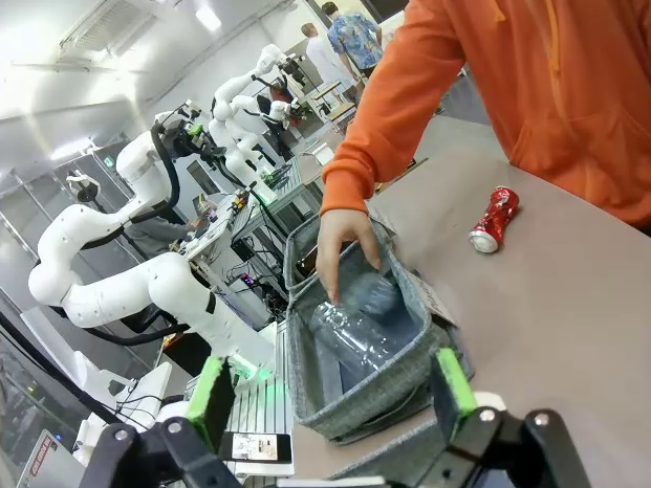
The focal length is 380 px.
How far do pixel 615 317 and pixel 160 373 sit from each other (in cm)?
121.6

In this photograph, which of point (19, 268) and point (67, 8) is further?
point (19, 268)

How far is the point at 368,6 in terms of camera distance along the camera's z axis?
4.58 meters

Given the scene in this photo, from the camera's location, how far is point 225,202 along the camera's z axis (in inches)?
112.35

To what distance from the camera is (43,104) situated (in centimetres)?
264.4

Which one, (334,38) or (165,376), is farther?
(334,38)

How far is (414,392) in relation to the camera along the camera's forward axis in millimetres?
418

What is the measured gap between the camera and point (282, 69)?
227.7 cm

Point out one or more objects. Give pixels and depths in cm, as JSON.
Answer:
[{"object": "red can", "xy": [493, 221], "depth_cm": 57.6}]

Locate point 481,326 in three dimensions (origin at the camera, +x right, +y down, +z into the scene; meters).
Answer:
(0.215, 0.112, 0.482)

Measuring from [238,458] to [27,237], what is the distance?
12.311 ft

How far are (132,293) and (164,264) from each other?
10.5 cm

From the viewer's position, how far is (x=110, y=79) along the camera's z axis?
3341mm

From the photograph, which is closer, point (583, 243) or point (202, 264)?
point (583, 243)

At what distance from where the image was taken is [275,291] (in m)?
2.65

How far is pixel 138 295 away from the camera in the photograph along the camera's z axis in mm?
809

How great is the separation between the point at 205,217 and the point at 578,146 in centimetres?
257.9

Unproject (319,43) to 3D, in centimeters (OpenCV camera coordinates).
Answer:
(-7.9, -262.1, 446.4)
